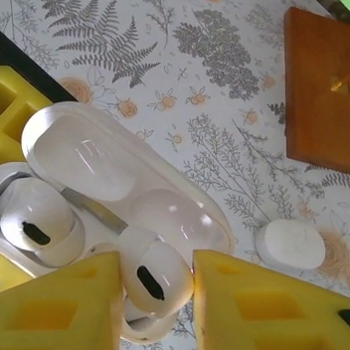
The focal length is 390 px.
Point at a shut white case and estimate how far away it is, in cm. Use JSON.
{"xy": [289, 243], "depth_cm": 33.7}
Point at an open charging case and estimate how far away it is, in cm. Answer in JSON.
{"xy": [91, 155], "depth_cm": 9.5}
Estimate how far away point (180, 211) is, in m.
0.096
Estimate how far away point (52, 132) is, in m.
0.092
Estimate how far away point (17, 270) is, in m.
0.091
